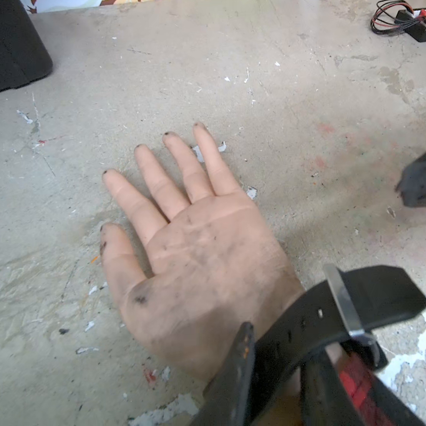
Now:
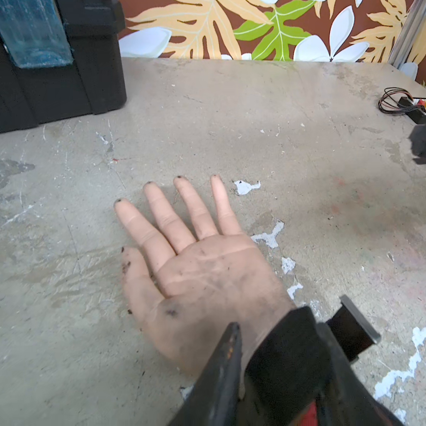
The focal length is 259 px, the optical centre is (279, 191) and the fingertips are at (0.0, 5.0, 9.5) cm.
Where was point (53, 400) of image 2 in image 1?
out of view
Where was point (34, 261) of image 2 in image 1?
out of view
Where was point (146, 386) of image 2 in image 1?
[84, 423]
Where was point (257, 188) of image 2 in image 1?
[222, 150]
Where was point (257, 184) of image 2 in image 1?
[222, 146]
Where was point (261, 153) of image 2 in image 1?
[226, 107]
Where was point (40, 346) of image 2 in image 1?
out of view
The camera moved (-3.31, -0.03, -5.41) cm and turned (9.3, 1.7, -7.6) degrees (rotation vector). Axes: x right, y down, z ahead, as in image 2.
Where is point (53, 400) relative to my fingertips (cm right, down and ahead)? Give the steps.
In image 1: out of view, so can't triangulate
Estimated depth ≈ 15.0 cm
Right of the camera ≈ -13.1 cm
Down from the camera ≈ 11.4 cm
Offset = (right, down, depth) − fingertips = (-13.1, 11.4, 15.0) − (0.0, 5.0, 9.5) = (-13.1, 6.4, 5.5) cm
Would closing now pinch that exact spot? no
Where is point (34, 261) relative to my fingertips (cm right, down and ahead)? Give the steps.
In image 1: out of view, so can't triangulate
Estimated depth ≈ 19.7 cm
Right of the camera ≈ -18.7 cm
Down from the camera ≈ 5.0 cm
Offset = (right, down, depth) − fingertips = (-18.7, 5.0, 19.7) − (0.0, 5.0, 9.5) = (-18.7, 0.0, 10.2) cm
Would closing now pinch that exact spot? no
